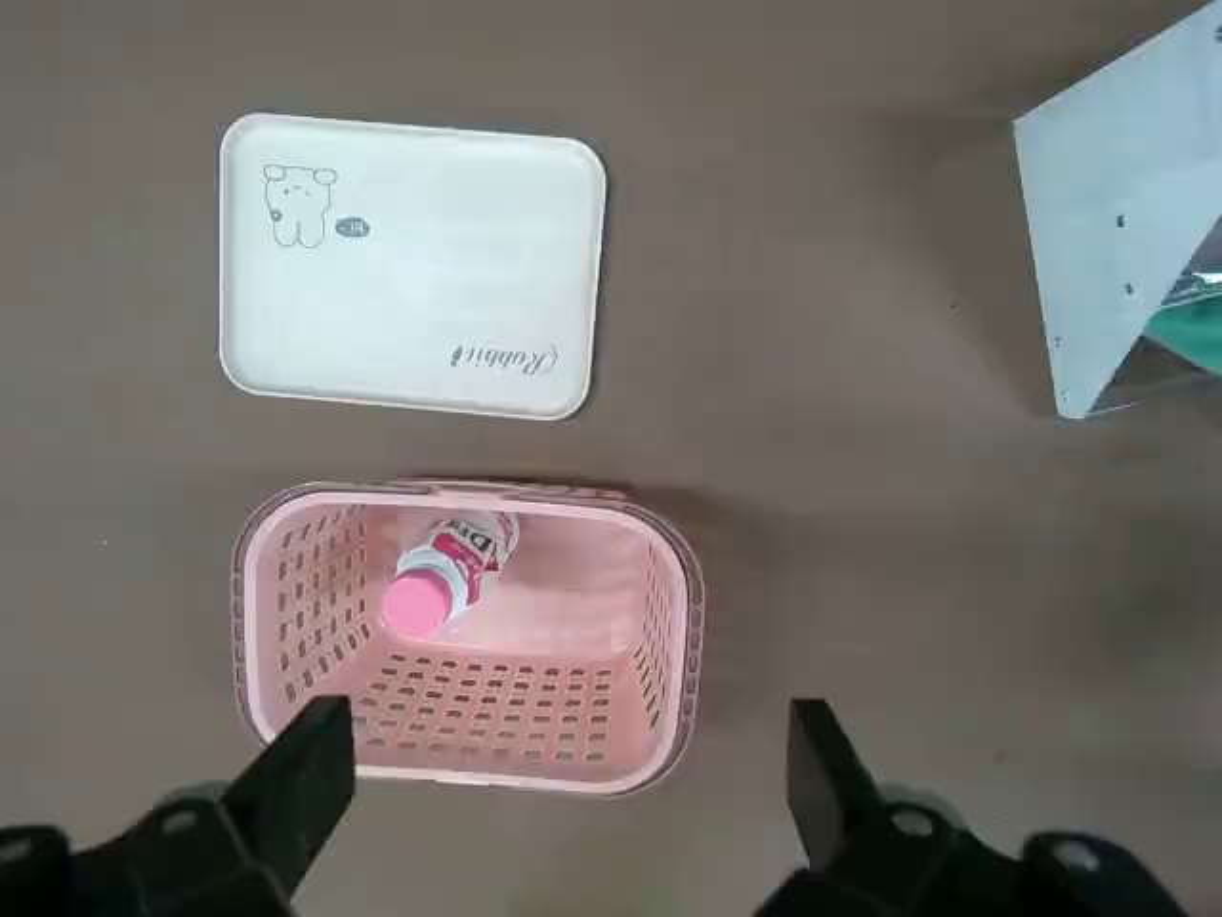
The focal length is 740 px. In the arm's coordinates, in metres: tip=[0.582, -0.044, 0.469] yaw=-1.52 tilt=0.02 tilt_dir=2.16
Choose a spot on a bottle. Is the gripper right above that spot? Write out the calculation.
Bottle: pixel (443, 574)
Where the gripper would land: (622, 453)
Offset right in the image ≈ -0.106 m
Offset up in the image ≈ -0.053 m
Image right, in the arm's axes = (cos(yaw), sin(yaw)) = (cos(-1.52), sin(-1.52)) = (0.051, -0.999)
Image up, in the arm's axes = (-sin(yaw), cos(yaw)) = (0.999, 0.051)
Move = offset right × image right + offset up × image up = -0.106 × (0.051, -0.999) + (-0.053) × (0.999, 0.051) = (-0.058, 0.103) m
Goal = tip + move = (0.582, -0.044) + (-0.058, 0.103) = (0.524, 0.059) m
Distance to move = √((-0.058)² + 0.103²) = 0.118 m
Lined up (within 0.02 m)? 0.118 ≥ 0.02, so no
